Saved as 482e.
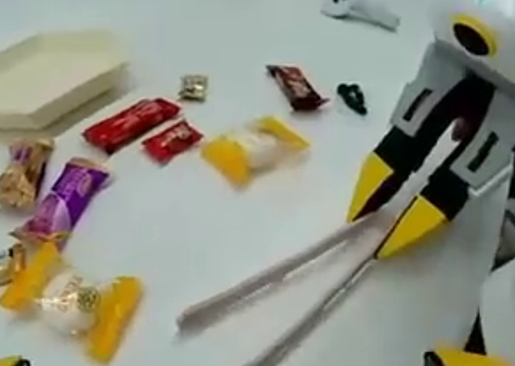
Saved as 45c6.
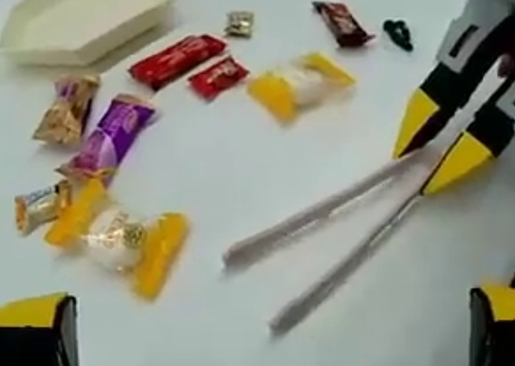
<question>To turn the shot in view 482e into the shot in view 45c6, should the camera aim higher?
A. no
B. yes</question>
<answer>A</answer>
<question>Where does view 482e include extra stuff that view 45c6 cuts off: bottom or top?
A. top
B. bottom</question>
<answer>A</answer>
